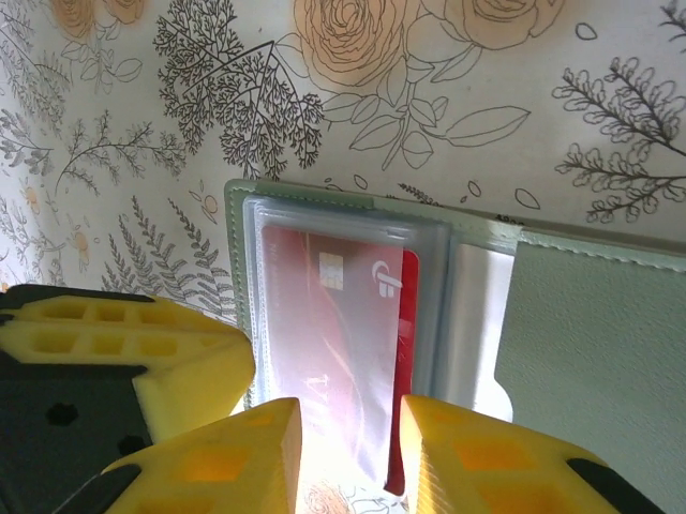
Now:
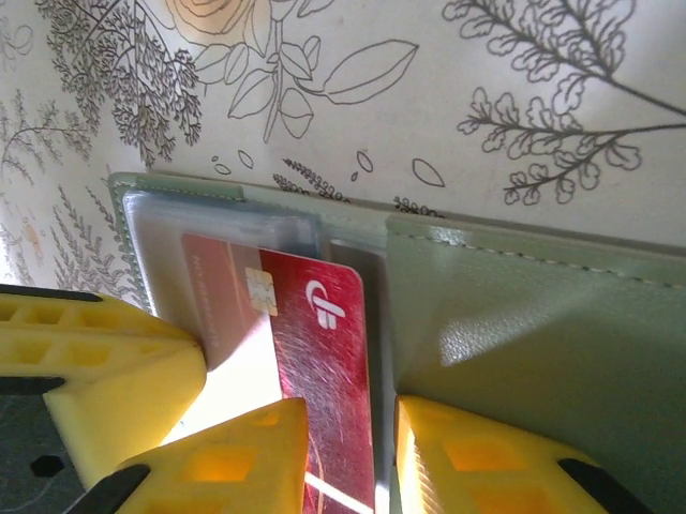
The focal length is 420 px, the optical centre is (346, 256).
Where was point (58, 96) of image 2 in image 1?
[156, 119]
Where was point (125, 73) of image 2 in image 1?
[244, 106]
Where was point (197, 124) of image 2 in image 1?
[315, 152]
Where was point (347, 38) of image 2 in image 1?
[472, 101]
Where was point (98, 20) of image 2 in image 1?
[224, 63]
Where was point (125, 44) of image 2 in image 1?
[250, 84]
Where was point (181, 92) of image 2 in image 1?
[303, 126]
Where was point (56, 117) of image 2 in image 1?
[148, 136]
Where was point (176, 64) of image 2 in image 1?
[302, 104]
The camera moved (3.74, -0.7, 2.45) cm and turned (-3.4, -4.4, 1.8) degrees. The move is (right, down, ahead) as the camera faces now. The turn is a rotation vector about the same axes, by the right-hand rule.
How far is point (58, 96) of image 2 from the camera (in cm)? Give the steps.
Same point in image 1: (156, 119)
Lens distortion: small
With the camera's turn undone = (156, 119) rotated by (3.4, 4.4, -1.8) degrees = (186, 101)
Parallax in x = 186 - 58 = 128 px
Pixels from centre = 186 - 346 = -160 px
Depth = (focal length * move right - pixels from centre * move ahead) / parallax = (420 * 3.74 - (-160) * 2.45) / 128 = (1570.8 - (-392)) / 128 = 1962.8 / 128 = 15.3 cm
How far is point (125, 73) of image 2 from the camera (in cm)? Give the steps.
Same point in image 1: (244, 106)
Lens distortion: small
With the camera's turn undone = (244, 106) rotated by (3.4, 4.4, -1.8) degrees = (271, 83)
Parallax in x = 271 - 125 = 146 px
Pixels from centre = 271 - 346 = -75 px
Depth = (focal length * move right - pixels from centre * move ahead) / parallax = (420 * 3.74 - (-75) * 2.45) / 146 = (1570.8 - (-183.75)) / 146 = 1754.55 / 146 = 12.0 cm
